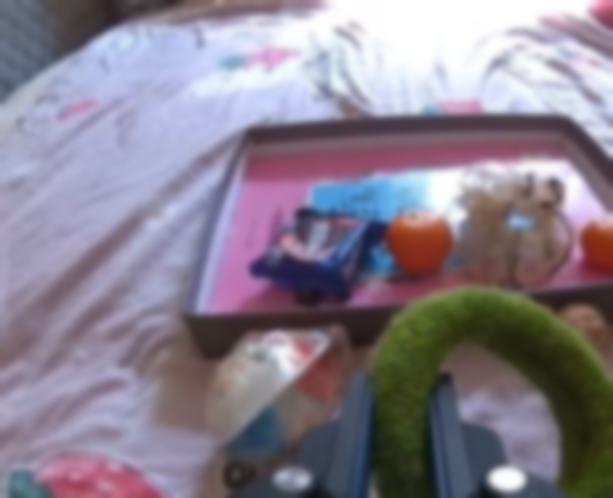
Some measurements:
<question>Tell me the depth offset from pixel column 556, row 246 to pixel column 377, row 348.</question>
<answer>about -14.4 cm</answer>
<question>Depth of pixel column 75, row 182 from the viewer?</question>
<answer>about 43.4 cm</answer>
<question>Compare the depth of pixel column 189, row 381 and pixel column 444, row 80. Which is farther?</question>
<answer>pixel column 444, row 80</answer>
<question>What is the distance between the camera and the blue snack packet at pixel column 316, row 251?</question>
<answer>about 27.8 cm</answer>
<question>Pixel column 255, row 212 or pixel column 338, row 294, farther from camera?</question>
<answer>pixel column 255, row 212</answer>
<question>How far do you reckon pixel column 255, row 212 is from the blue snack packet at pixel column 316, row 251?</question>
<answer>about 10.0 cm</answer>
